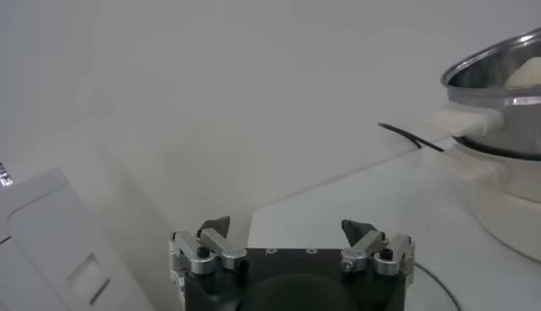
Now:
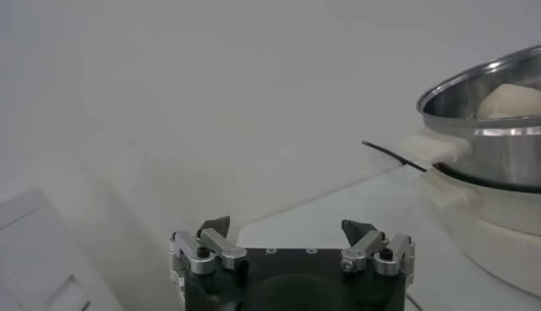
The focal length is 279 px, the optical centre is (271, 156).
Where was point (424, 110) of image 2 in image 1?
[450, 84]
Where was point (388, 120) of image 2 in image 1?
[405, 102]
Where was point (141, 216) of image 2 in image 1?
[156, 199]
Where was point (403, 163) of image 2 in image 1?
[420, 146]
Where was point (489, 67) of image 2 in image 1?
[519, 41]
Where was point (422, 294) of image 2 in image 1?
[444, 273]
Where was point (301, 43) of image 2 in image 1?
[317, 22]
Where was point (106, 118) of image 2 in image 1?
[121, 101]
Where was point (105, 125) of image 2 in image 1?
[120, 107]
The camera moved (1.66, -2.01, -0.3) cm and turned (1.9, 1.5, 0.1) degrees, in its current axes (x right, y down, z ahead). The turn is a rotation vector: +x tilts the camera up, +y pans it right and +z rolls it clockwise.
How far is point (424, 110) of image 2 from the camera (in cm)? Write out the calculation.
In image 1: (450, 84)
Lens distortion: small
Corrected for the turn = (450, 84) rotated by (-1.9, -1.5, -0.1) degrees = (438, 95)
Shift in y = 95 - 110 = -15 px
Pixels from centre = 95 - 156 = -61 px
Depth = (focal length × move down - pixels from centre × move ahead) / shift = (279 × (-2.01) - (-61) × (-0.3)) / (-15) = (-560.79 - 18.3) / (-15) = -579.09 / (-15) = 38.6 cm
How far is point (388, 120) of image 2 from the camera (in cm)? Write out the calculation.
In image 1: (405, 102)
Lens distortion: small
Corrected for the turn = (405, 102) rotated by (-1.9, -1.5, -0.1) degrees = (395, 112)
Shift in y = 112 - 120 = -8 px, too small to triangulate
Depth by eye ≈ 66.4 cm
